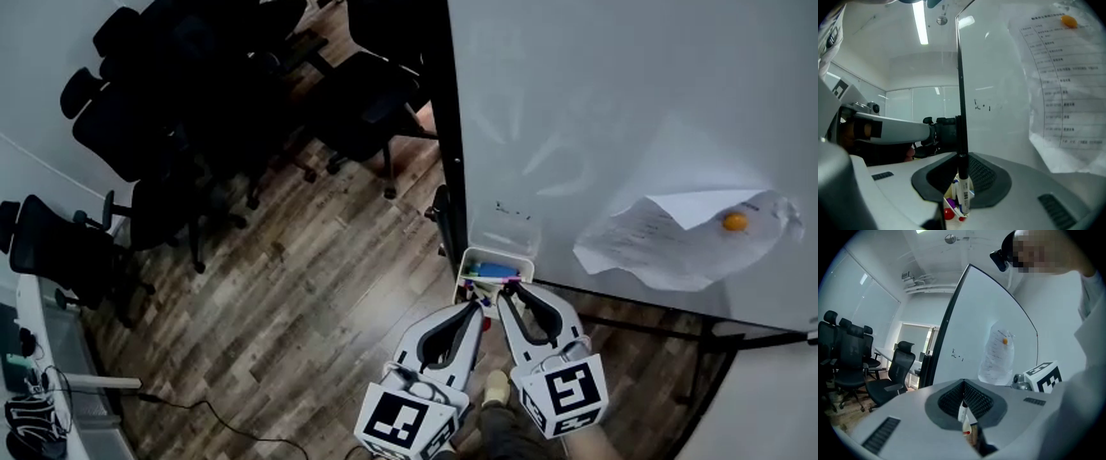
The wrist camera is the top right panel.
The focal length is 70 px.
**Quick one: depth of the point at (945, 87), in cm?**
Depth: 259.2 centimetres.

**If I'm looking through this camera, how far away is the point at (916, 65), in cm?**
About 229.0 centimetres from the camera.

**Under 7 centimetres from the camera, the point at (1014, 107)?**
No.

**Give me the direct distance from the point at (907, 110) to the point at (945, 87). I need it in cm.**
It comes to 160.1 centimetres.

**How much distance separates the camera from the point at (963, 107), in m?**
0.208 metres or so.

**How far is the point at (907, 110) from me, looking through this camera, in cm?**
228.9 centimetres, roughly.

